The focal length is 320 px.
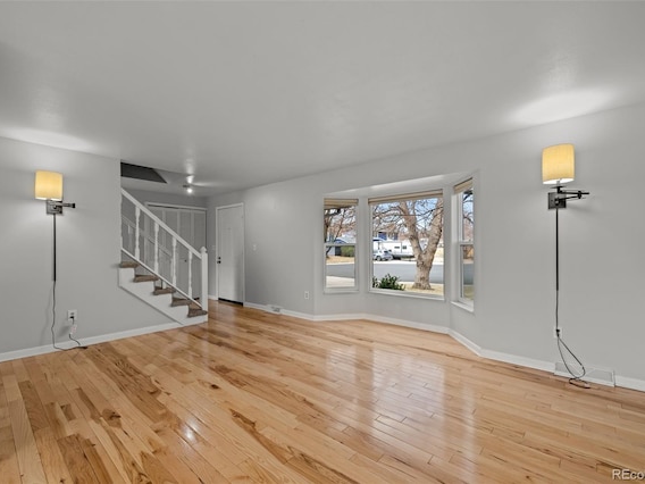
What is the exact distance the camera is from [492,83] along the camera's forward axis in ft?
7.73

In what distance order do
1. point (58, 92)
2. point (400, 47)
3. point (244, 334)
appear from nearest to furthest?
point (400, 47) < point (58, 92) < point (244, 334)

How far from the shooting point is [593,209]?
2879 mm

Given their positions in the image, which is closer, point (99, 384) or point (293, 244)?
point (99, 384)

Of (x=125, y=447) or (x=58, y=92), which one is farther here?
(x=58, y=92)

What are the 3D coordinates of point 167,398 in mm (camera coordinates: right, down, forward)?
(-1237, 1248, 2571)

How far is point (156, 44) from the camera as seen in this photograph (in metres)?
1.87

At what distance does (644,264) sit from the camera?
2.68 meters

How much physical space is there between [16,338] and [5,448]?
2.07 m

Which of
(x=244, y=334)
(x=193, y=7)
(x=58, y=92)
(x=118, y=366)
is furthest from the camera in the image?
(x=244, y=334)

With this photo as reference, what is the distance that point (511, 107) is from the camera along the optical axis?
8.99 ft

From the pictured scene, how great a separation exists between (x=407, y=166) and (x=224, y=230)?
4371mm

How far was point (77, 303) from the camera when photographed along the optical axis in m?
3.88

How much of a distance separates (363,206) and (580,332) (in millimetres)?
3214

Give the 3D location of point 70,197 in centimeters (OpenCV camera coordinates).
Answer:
(-301, -54, 385)

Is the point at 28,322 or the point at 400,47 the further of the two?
the point at 28,322

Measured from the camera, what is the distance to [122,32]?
1.76 meters

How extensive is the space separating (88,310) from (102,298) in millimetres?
207

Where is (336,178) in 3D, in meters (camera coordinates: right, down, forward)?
(0.22, -0.97, 4.96)

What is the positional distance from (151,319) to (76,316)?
0.89m

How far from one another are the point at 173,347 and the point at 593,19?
4602 mm

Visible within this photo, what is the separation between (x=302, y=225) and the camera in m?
5.36

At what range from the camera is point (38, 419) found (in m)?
2.27
